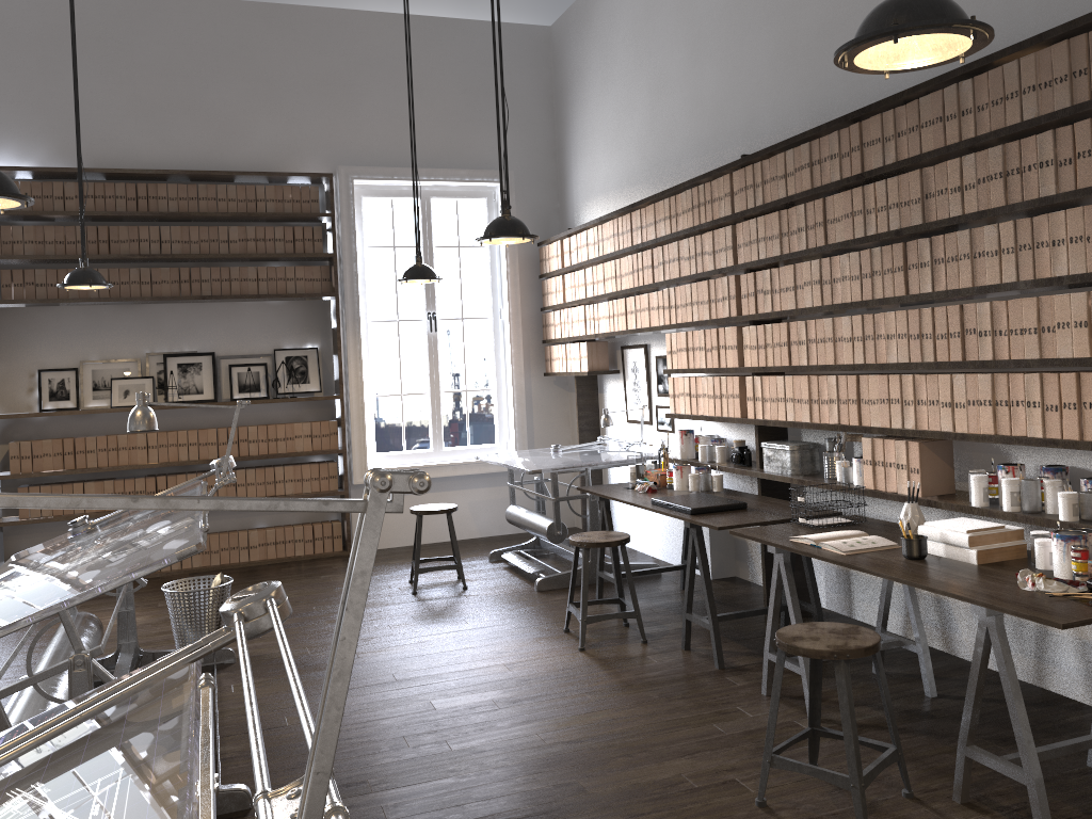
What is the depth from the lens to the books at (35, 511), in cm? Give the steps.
Edges: (34, 485), (35, 519)
Actual span across the line of sight: about 24.1 cm
Span in the image = sqrt((35 - 34)^2 + (519 - 485)^2) = 34 px
Focal length: about 940 px
Distance = focal length * actual span / span in the image = 940 * 24.1 / 34 = 666.3 cm
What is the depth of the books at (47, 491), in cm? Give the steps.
Edges: (45, 484), (47, 517)
Actual span across the line of sight: about 24.1 cm
Span in the image = sqrt((47 - 45)^2 + (517 - 484)^2) = 33 px
Distance = focal length * actual span / span in the image = 940 * 24.1 / 33 = 686.5 cm
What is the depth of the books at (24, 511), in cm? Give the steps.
Edges: (23, 485), (25, 520)
Actual span across the line of sight: about 24.8 cm
Span in the image = sqrt((25 - 23)^2 + (520 - 485)^2) = 35 px
Distance = focal length * actual span / span in the image = 940 * 24.8 / 35 = 666.1 cm
